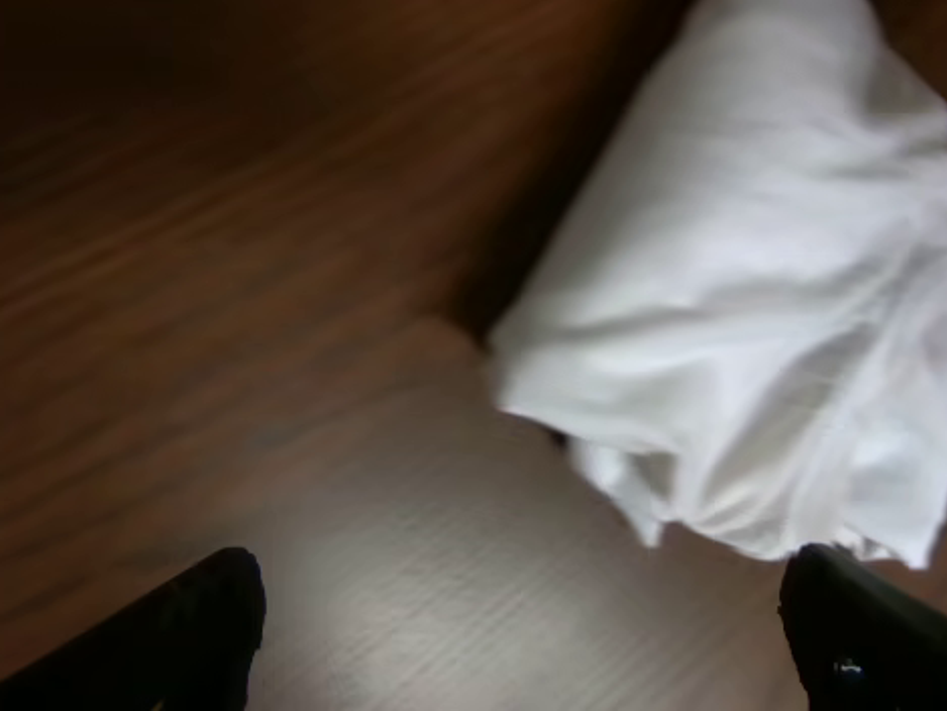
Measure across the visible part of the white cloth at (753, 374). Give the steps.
Real span ≈ 20.4 cm
Edge pixels: (652, 543), (928, 87)
Apparent span = √((928 - 652)² + (543 - 87)²) = 533 px
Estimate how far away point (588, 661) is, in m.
0.26
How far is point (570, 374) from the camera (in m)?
0.20
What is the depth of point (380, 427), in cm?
21.9
